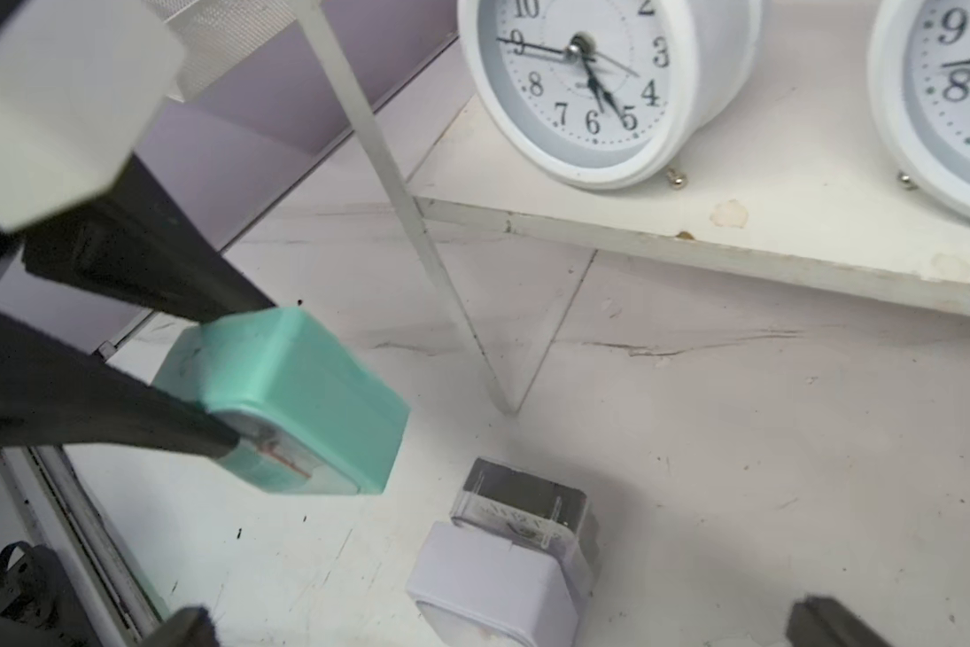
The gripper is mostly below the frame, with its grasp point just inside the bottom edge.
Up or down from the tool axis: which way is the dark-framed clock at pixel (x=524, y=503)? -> Down
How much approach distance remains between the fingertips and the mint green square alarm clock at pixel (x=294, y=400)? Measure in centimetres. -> Around 7.4 cm
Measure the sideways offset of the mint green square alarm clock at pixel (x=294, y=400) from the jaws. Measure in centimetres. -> Left: 5.9 cm
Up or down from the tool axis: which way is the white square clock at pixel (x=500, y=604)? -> Down
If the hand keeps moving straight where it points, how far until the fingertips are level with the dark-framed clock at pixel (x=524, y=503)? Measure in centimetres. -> Around 13.4 cm
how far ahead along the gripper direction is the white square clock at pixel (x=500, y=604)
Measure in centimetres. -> Around 9.8 cm
